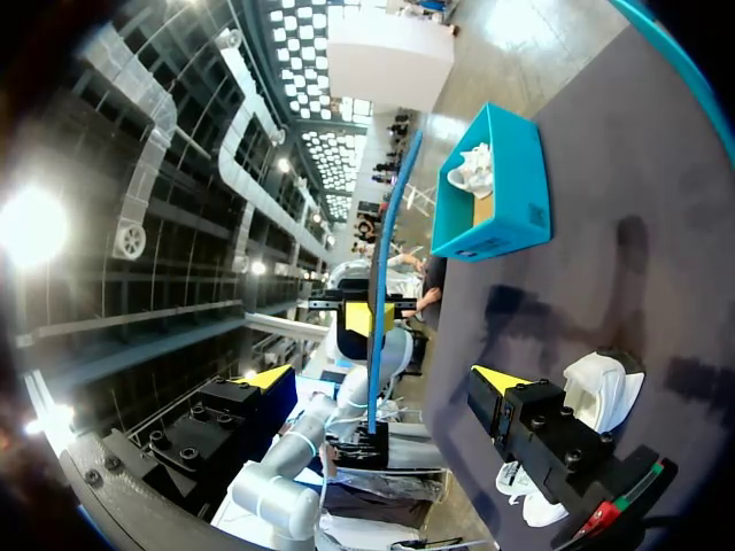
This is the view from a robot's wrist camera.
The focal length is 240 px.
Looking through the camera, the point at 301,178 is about 7.177 m away.
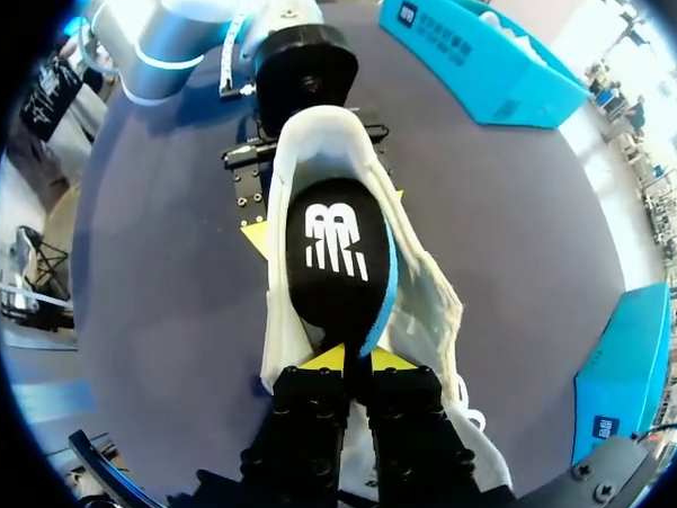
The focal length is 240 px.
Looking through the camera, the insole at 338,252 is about 0.112 m away.
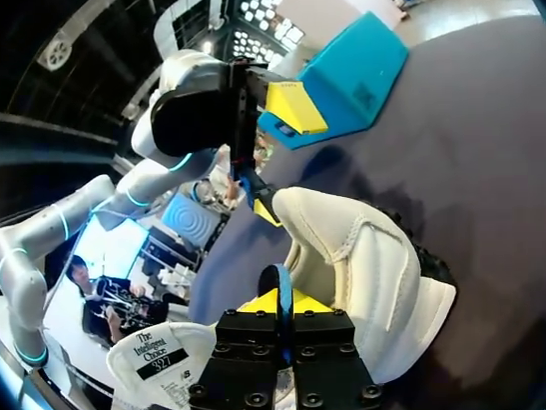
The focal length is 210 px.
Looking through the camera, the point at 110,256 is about 1.586 m away.
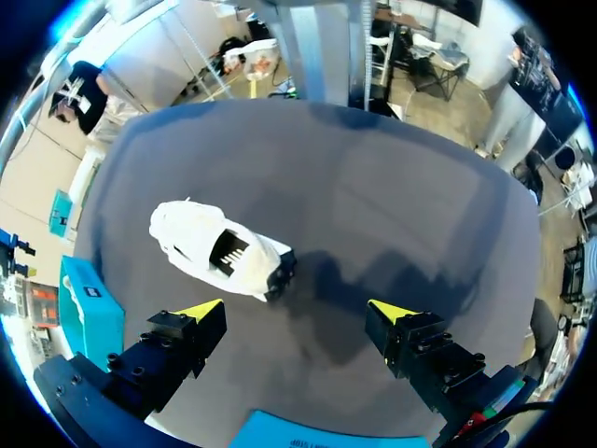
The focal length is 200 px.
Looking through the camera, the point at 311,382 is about 0.248 m away.
